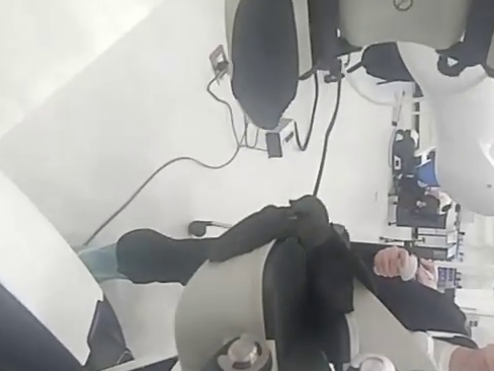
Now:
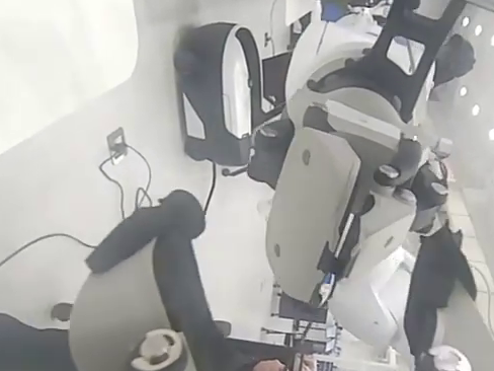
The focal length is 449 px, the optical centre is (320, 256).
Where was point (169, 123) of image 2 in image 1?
hidden
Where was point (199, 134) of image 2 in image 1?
hidden
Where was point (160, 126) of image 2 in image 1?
hidden
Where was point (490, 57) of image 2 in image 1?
out of view
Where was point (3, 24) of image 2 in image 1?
out of view
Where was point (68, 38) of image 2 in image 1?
out of view
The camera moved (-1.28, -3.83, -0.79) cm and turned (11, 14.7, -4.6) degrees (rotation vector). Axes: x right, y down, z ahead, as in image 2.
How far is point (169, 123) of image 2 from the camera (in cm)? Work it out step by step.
Same point in image 1: hidden, so can't triangulate
Depth ~ 227.8 cm
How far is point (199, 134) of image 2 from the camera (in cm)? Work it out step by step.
Same point in image 1: hidden, so can't triangulate
Depth ~ 248.6 cm
